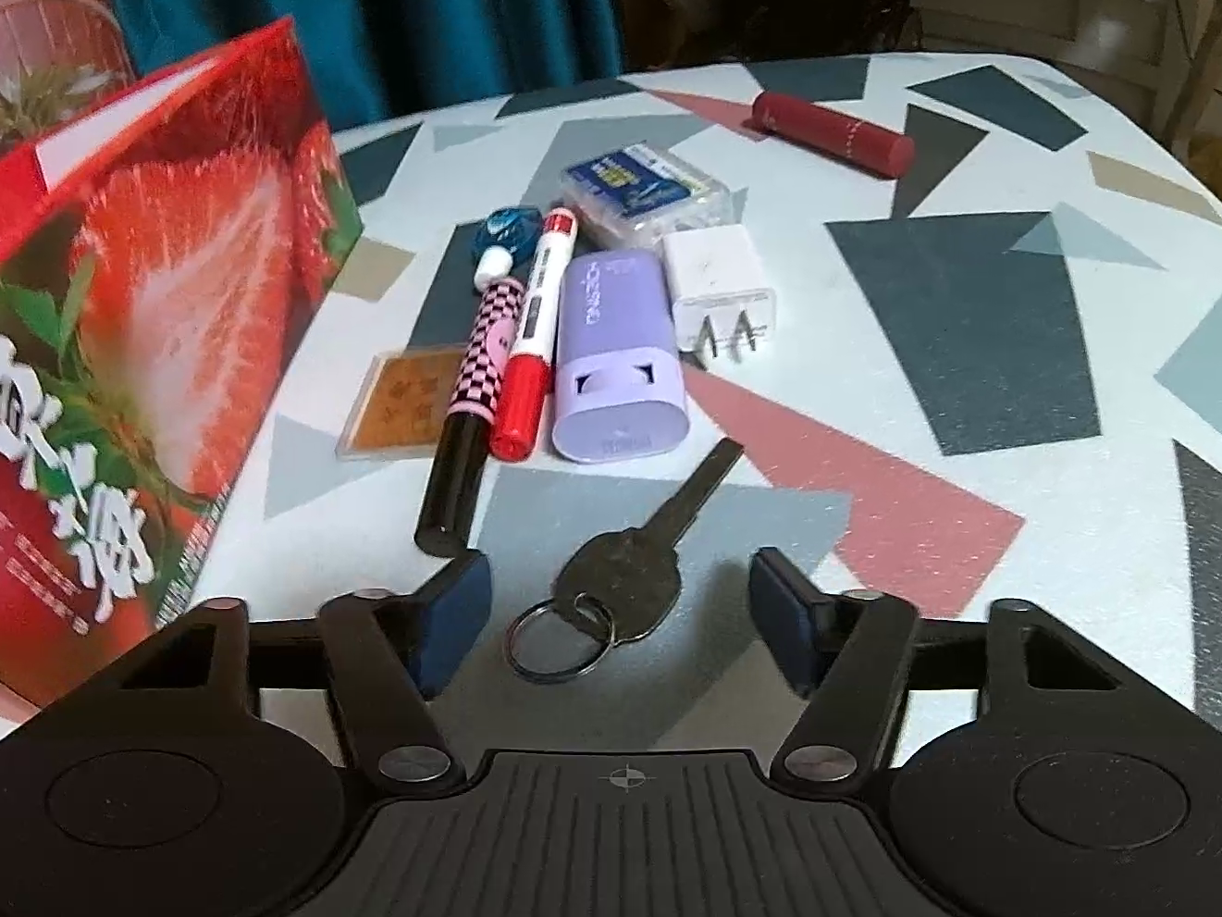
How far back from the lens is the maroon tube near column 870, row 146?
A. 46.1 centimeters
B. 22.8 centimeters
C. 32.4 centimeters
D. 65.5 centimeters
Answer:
C
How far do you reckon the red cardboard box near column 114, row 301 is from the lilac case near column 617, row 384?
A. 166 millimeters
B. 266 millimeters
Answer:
A
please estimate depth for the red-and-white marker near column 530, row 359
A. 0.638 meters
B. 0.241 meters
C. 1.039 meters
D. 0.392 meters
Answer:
B
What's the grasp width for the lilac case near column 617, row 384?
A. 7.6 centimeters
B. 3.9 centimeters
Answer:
B
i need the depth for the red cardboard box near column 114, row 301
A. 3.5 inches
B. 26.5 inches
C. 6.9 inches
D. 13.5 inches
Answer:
C
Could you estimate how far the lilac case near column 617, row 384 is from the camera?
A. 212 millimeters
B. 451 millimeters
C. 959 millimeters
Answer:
A
